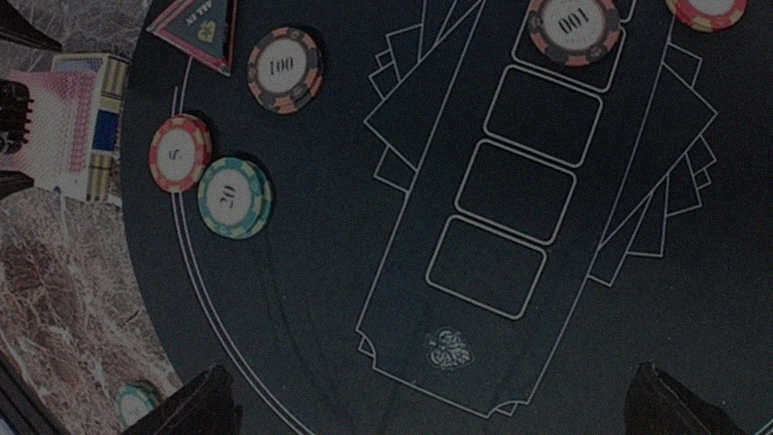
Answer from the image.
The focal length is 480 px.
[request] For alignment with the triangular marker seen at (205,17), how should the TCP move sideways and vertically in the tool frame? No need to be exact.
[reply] I'd say 13 centimetres to the left and 6 centimetres up.
